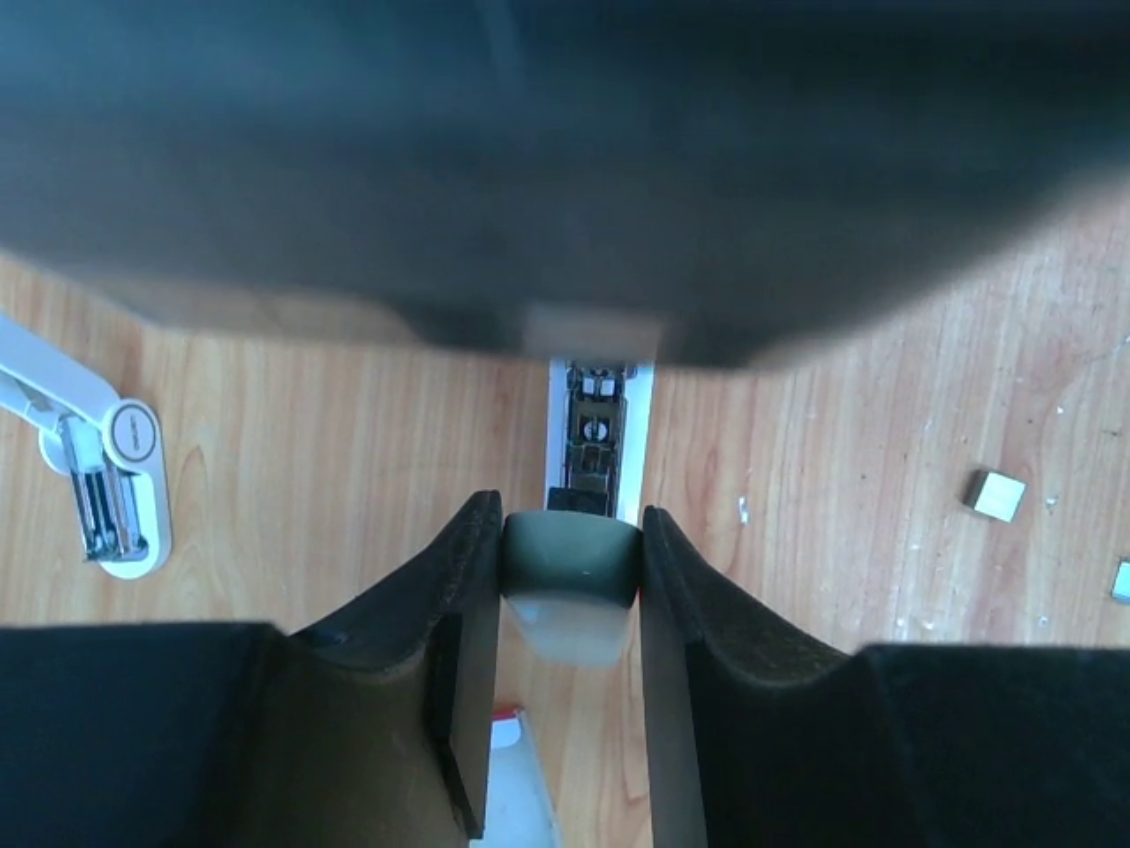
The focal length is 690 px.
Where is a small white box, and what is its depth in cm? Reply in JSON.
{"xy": [994, 493], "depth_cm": 21.7}
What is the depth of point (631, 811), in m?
0.04
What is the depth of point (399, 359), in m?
0.25
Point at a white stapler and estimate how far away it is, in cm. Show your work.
Position in the image: (99, 437)
Edges: (34, 336), (164, 561)
Size in the image = √((164 − 34)² + (561 − 336)²) = 260 px
Physical size ≈ 9.1 cm
Distance from the camera = focal length × physical size ÷ size in the image = 690 × 9.1 ÷ 260 = 24.1 cm
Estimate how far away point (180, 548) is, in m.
0.26
